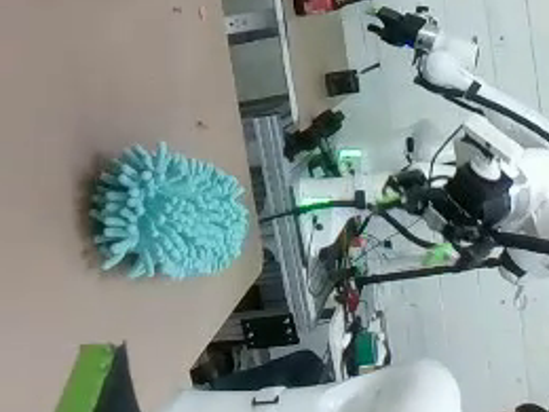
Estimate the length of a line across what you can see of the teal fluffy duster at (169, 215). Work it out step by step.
Real size ≈ 10.4 cm
Endpoints: (169, 151), (169, 275)
Apparent size = 275 - 151 = 124 px
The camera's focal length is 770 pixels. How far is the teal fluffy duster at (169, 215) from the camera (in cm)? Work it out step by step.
Distance from the camera = focal length · real size / apparent size = 770 · 10.4 / 124 = 64.6 cm
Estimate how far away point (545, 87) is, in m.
3.043
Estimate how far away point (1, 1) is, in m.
0.486
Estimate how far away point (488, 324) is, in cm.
315.0
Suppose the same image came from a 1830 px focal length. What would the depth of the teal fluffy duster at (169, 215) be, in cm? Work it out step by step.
Distance from the camera = focal length · real size / apparent size = 1830 · 10.4 / 124 = 153.5 cm
